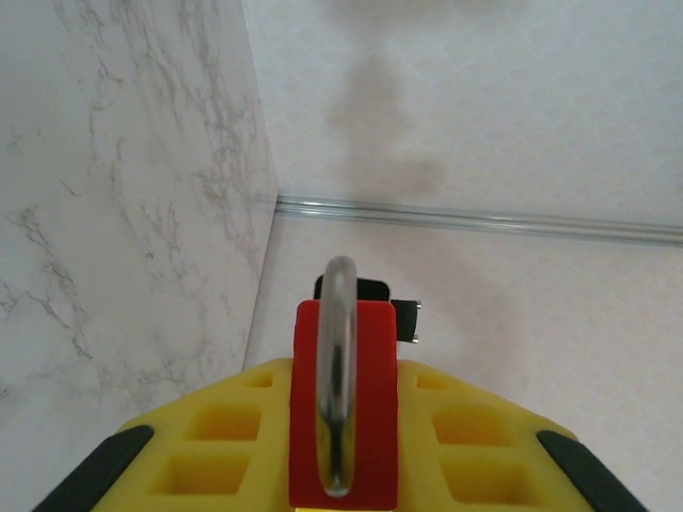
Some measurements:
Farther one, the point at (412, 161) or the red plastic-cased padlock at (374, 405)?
The point at (412, 161).
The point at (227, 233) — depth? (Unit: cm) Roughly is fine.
60cm.
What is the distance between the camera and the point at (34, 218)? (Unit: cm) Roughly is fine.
24cm.
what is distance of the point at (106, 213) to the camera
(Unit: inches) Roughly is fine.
12in.
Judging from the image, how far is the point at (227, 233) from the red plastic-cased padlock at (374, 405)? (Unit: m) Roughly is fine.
0.56m.
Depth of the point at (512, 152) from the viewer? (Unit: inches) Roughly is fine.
30in.
